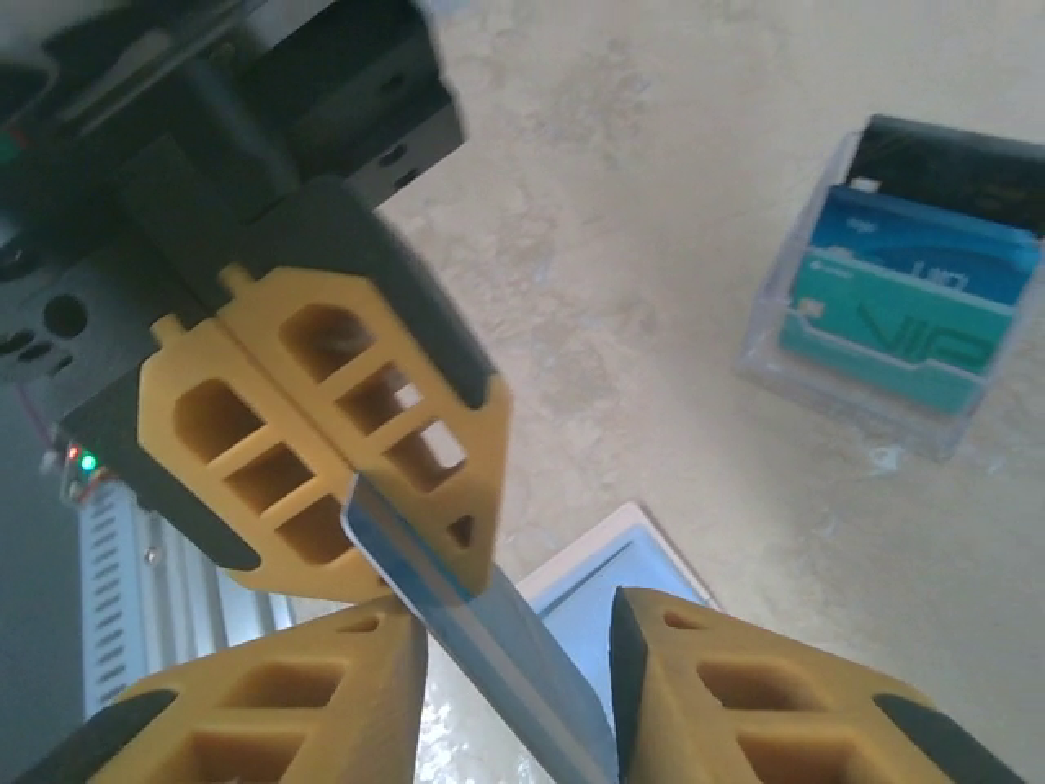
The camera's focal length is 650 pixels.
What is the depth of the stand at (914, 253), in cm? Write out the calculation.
Real size ~ 13.6 cm
Opposite edges: (840, 411), (971, 133)
Size in pixels = sqrt((971 - 840)**2 + (411 - 133)**2) = 307 px
Distance = focal length * real size / size in pixels = 650 * 13.6 / 307 = 28.8 cm
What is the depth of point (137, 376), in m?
0.088
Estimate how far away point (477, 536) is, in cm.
10.5
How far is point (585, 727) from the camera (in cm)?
11.2
